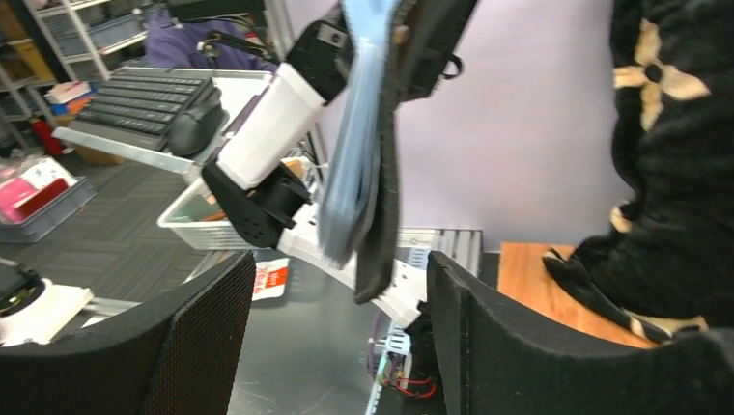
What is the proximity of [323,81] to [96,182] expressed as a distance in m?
3.87

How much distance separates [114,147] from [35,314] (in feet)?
1.32

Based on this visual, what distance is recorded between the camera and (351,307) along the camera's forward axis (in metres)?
0.72

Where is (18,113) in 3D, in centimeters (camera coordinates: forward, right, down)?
(396.8, -343.1, -92.8)

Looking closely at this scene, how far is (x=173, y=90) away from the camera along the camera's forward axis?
0.64 m

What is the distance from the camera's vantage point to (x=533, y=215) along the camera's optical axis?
772 millimetres

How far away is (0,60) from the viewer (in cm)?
370.7

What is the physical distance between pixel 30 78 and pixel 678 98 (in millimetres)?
4955

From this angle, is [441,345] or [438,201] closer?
[441,345]

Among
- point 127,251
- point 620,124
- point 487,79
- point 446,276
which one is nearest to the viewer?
point 446,276

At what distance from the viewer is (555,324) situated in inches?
3.20

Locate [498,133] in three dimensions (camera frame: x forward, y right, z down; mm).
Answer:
(700, 220, -124)

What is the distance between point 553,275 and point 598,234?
0.14 m

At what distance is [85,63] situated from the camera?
366.8cm

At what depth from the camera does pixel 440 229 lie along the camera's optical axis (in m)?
0.85

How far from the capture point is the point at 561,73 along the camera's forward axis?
61.6 cm

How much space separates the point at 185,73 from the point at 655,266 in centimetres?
74.3

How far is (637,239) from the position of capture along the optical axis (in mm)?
569

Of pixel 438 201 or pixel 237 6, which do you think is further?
pixel 438 201

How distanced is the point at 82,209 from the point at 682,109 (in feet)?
12.04

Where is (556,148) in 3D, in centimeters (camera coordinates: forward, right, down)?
(68.4, 31.0, -9.7)

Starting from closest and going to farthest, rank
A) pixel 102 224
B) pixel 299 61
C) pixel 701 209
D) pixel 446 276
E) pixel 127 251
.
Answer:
1. pixel 446 276
2. pixel 299 61
3. pixel 701 209
4. pixel 127 251
5. pixel 102 224

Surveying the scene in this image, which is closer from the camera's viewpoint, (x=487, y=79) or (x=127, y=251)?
(x=487, y=79)
